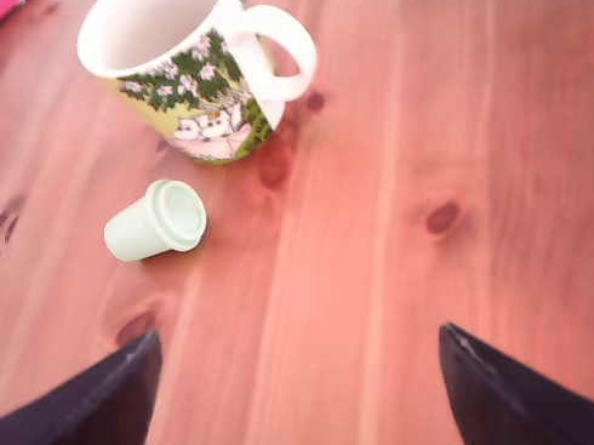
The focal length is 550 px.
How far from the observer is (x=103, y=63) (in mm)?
262

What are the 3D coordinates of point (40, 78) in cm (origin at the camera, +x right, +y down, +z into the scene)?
(-19.6, -11.0, 41.2)

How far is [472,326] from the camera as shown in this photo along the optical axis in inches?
8.15

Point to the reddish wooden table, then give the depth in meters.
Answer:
[514,109], 0.246 meters

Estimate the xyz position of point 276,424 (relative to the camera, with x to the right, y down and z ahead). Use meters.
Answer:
(-0.008, 0.080, 0.216)

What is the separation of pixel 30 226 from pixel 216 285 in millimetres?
147

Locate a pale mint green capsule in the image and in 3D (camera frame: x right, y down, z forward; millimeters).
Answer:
(154,221), at (-67, -1, 254)

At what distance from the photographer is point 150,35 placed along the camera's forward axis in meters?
0.288

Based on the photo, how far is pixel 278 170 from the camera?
0.919 feet

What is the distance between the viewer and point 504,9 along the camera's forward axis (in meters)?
0.276

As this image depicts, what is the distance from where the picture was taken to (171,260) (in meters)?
0.277

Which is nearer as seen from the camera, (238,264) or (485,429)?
(485,429)

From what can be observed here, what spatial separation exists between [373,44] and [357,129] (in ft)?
0.187

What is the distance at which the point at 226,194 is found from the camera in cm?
28.5

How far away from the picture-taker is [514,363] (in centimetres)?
10.6

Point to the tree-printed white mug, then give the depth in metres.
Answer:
(187, 50), 0.229 metres

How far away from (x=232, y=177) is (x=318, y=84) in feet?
0.229

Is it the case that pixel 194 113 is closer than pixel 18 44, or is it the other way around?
pixel 194 113

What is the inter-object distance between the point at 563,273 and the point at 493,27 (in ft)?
0.437

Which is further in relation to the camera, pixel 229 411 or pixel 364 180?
pixel 364 180
